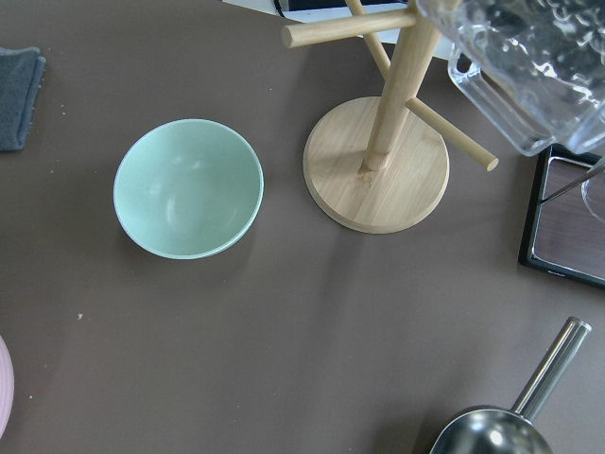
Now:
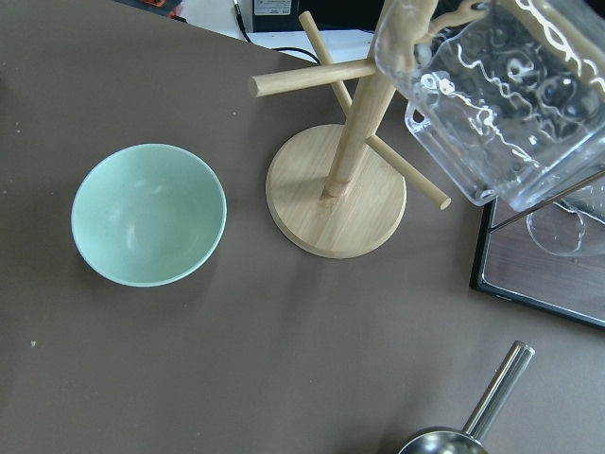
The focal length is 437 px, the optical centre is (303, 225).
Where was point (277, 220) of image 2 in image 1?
[315, 195]
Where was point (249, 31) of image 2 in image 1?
[285, 10]
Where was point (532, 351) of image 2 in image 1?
[588, 327]
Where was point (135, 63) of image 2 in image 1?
[173, 43]
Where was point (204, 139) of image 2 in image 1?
[241, 116]
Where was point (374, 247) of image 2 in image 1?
[416, 221]
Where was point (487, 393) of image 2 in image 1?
[538, 371]
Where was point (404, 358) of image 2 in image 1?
[447, 336]
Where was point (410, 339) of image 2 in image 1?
[454, 315]
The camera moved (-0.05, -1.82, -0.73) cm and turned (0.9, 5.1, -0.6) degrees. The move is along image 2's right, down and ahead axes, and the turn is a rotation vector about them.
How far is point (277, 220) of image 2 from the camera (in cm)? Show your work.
In image 1: (315, 195)
Lens distortion: small
Corrected for the turn = (315, 195) rotated by (-0.9, -5.1, 0.6) degrees = (276, 202)
Disparity in y = 202 − 220 = -18 px
Pixels from centre = 202 − 225 = -23 px
Depth = (focal length × move down − pixels from centre × move ahead) / disparity = (437 × (-1.82) − (-23) × (-0.73)) / (-18) = (-795.34 − 16.79) / (-18) = -812.13 / (-18) = 45.1 cm
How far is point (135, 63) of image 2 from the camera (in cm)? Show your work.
In image 1: (173, 43)
Lens distortion: small
Corrected for the turn = (173, 43) rotated by (-0.9, -5.1, 0.6) degrees = (132, 44)
Disparity in y = 44 − 63 = -19 px
Pixels from centre = 44 − 225 = -181 px
Depth = (focal length × move down − pixels from centre × move ahead) / disparity = (437 × (-1.82) − (-181) × (-0.73)) / (-19) = (-795.34 − 132.13) / (-19) = -927.47 / (-19) = 48.8 cm
